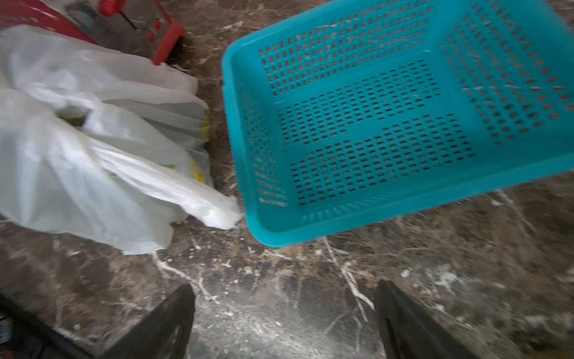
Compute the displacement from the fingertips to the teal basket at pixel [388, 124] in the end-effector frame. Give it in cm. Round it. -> right by 16, up by 2 and forward by 25
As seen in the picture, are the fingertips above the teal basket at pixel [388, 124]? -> no
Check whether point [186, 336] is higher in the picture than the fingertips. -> no
